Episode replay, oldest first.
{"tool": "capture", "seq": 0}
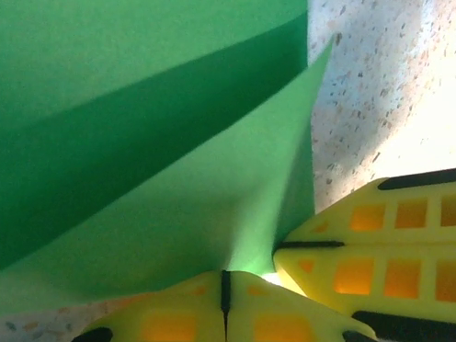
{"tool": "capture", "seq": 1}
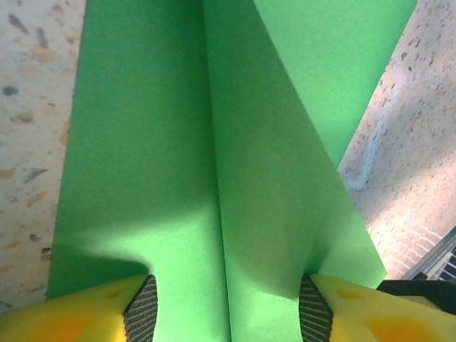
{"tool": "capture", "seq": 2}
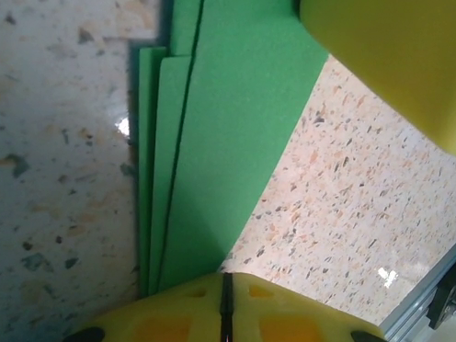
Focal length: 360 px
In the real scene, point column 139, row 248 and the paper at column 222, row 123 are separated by 3.0 cm, point to point.
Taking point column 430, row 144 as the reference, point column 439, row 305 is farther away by 16.6 cm.
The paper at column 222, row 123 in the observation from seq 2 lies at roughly 6.9 cm from the camera.
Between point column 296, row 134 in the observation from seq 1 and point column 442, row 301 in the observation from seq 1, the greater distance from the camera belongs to point column 442, row 301 in the observation from seq 1.
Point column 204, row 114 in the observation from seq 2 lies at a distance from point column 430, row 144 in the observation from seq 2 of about 12.4 cm.
